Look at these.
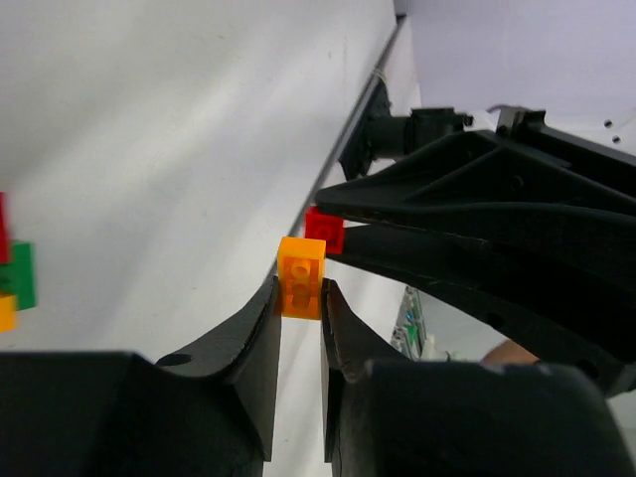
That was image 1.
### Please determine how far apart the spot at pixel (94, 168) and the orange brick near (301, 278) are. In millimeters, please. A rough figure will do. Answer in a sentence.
They're about 155 mm apart.

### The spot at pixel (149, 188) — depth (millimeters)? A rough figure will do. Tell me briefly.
Roughly 255 mm from the viewpoint.

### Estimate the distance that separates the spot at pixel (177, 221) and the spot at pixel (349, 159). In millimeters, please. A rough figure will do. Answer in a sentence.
I'd say 297 mm.

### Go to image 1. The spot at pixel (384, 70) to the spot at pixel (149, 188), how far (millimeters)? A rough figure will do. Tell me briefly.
approx 481 mm

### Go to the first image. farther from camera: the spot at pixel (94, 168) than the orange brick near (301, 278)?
yes

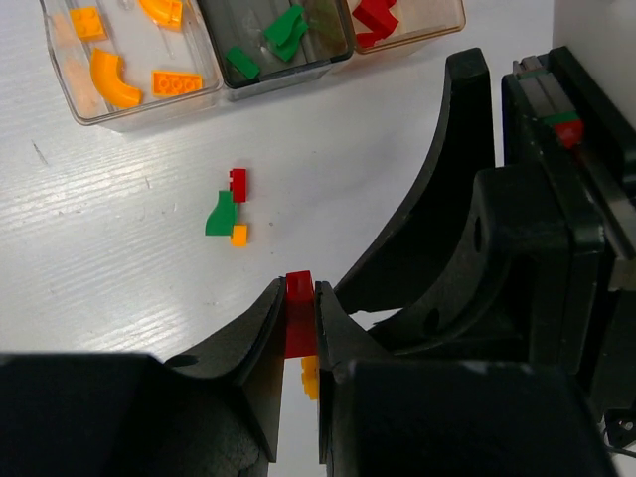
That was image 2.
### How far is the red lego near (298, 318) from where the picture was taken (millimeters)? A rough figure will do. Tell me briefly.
Roughly 142 mm from the viewpoint.

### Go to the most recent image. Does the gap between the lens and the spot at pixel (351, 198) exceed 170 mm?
yes

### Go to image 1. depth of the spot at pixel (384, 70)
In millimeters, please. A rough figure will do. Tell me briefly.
Close to 614 mm.

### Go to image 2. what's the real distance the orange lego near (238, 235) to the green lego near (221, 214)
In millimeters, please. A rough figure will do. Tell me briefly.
Roughly 19 mm.

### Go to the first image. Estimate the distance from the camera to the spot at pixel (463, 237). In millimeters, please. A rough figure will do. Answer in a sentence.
It's 140 mm away.

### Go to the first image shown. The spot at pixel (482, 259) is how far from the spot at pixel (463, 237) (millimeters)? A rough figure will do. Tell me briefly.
Estimated: 16 mm.

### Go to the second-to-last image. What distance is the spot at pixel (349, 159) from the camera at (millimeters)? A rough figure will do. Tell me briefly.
Roughly 521 mm.

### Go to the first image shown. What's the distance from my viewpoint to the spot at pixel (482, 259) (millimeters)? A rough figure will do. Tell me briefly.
148 mm, roughly.

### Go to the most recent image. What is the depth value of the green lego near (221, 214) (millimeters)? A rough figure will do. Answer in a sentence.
The camera is 276 mm from the green lego near (221, 214).

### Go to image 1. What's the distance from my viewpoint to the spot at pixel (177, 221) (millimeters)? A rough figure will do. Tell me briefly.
279 mm or so.

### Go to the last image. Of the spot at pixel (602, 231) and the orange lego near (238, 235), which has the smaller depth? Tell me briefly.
The spot at pixel (602, 231), it seems.

